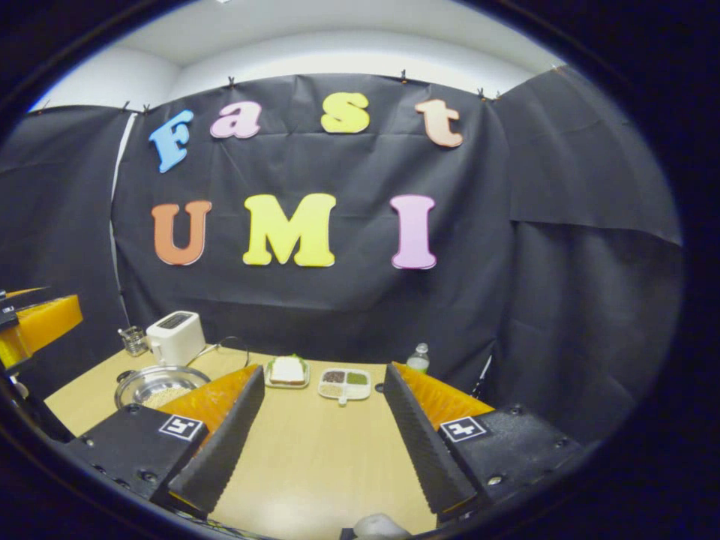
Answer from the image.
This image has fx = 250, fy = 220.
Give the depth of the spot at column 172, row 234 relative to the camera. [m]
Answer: Approximately 0.749 metres.
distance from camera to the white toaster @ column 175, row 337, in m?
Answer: About 0.574 metres from the camera.
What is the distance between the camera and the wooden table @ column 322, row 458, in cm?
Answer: It's about 37.7 centimetres away.
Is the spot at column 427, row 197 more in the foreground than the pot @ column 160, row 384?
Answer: No.
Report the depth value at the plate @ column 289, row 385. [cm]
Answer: Close to 62.7 centimetres.
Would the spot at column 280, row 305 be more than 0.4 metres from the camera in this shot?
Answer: Yes.
